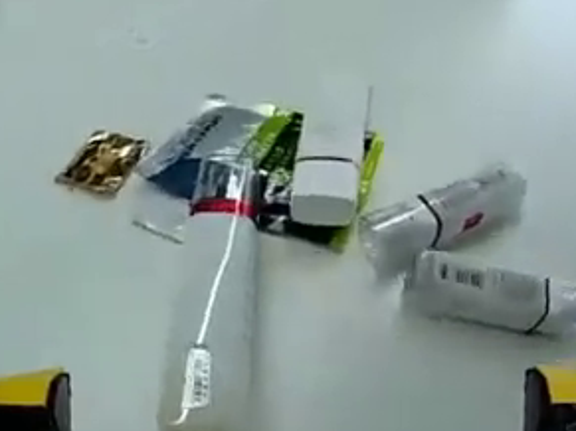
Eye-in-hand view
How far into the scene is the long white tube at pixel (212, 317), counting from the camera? Close to 192 mm.
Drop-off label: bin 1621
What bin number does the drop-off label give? Bin 1621
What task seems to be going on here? Picking up or sorting packaged items
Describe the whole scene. Several packaged items lie in a loose group on a pale, plain surface, including a gold sachet, blue and green packets, a white box-like item and some clear-wrapped rolls. A long clear and whitish item with a red band lies in front of the packets. Two yellow and black gripper tips show at the bottom corners.
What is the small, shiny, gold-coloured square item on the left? A small foil sachet
